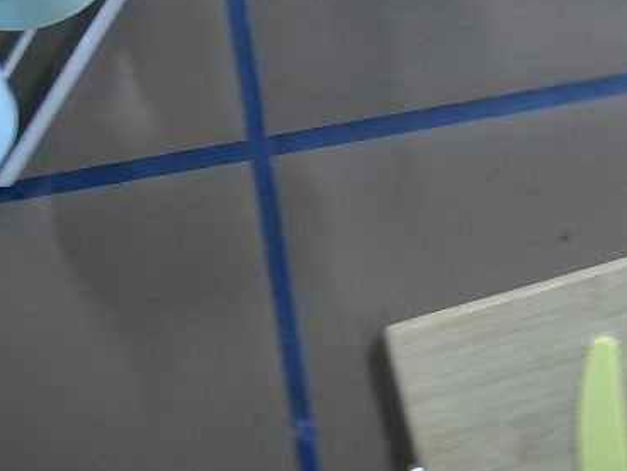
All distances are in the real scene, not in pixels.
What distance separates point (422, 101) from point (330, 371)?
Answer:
0.133 metres.
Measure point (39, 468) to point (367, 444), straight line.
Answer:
0.151 metres.
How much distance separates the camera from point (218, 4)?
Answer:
0.370 metres.
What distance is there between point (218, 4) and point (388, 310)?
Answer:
0.165 metres.
